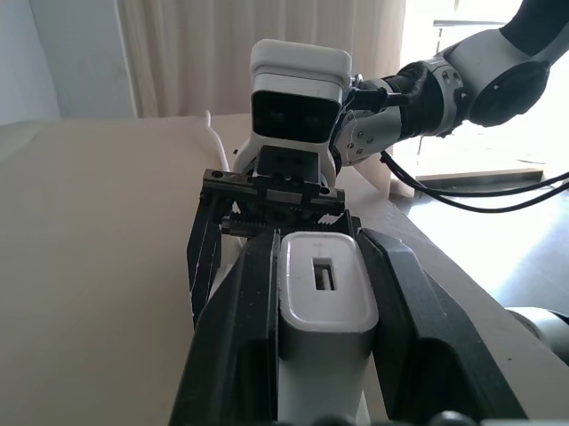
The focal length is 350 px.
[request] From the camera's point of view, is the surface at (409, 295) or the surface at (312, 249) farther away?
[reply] the surface at (312, 249)
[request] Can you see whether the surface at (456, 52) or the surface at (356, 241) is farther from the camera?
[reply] the surface at (456, 52)
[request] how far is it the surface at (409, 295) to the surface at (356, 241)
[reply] 3.1 cm
